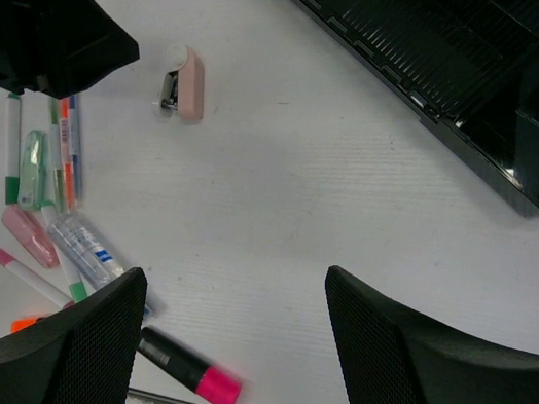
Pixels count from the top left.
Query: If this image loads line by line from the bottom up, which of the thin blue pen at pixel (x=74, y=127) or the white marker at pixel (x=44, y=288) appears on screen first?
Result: the white marker
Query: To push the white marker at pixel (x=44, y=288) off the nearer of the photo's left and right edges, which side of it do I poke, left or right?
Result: right
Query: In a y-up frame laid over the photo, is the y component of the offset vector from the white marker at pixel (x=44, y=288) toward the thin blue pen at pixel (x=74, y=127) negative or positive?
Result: positive
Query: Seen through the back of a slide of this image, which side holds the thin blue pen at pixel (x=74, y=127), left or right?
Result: right
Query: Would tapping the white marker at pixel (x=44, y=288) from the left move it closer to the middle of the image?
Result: yes
